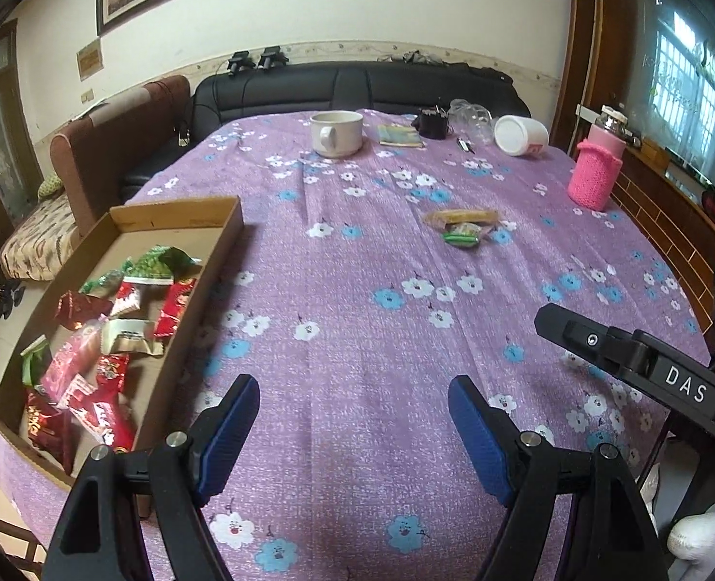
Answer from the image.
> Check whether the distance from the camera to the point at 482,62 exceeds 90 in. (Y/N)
N
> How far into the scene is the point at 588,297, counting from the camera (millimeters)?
241 mm
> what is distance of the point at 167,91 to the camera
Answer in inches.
43.9 in
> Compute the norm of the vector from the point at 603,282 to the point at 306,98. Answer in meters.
1.452 m
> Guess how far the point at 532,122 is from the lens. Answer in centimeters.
45.8 cm
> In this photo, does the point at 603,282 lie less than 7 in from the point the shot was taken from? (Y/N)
N
